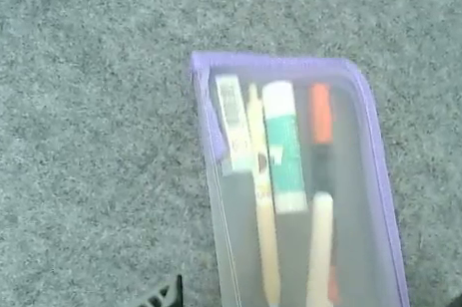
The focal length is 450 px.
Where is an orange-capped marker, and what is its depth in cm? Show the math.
Pixel: (321, 118)
Opposite edges: (318, 83), (323, 142)
Apparent span = √((323 - 318)² + (142 - 83)²) = 59 px
Real span ≈ 4.0 cm
Distance = focal length · real span / apparent span = 450 · 4.0 / 59 = 30.5 cm
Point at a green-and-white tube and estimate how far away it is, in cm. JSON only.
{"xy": [283, 148], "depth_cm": 28.9}
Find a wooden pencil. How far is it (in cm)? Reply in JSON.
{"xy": [266, 228], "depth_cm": 28.3}
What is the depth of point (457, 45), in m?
0.335
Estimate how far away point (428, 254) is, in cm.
31.4
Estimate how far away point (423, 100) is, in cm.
32.2
